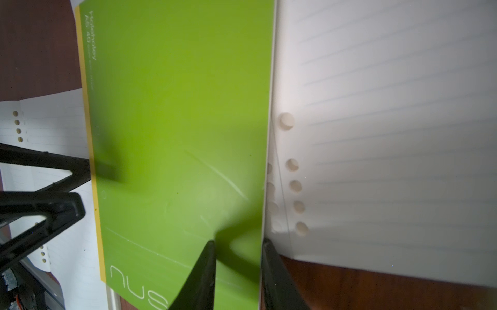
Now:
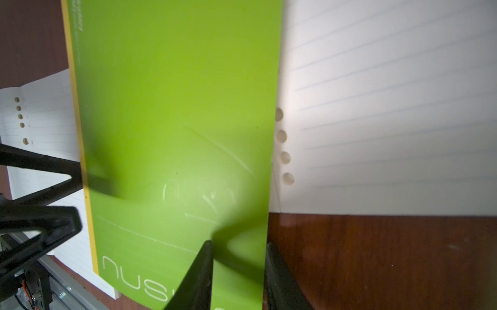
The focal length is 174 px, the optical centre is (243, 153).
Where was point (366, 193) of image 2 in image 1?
[379, 250]
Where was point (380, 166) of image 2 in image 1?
[393, 226]
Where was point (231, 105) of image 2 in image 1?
[246, 155]
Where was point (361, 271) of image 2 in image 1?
out of view
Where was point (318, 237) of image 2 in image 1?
[330, 285]
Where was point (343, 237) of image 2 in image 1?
[356, 289]
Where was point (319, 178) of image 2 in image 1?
[332, 230]
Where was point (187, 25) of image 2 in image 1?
[203, 74]
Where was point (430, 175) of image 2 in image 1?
[443, 240]
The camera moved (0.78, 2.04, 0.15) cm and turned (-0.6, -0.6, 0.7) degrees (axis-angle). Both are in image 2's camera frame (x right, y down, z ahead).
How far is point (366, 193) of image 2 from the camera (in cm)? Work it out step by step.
Match in image 1: (379, 250)
Lens distortion: small, but non-square pixels can throw off triangulation
Estimated depth ≈ 6.9 cm
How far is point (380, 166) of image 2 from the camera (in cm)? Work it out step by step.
Match in image 1: (393, 226)
Lens distortion: small, but non-square pixels can throw off triangulation
Estimated depth ≈ 6.6 cm
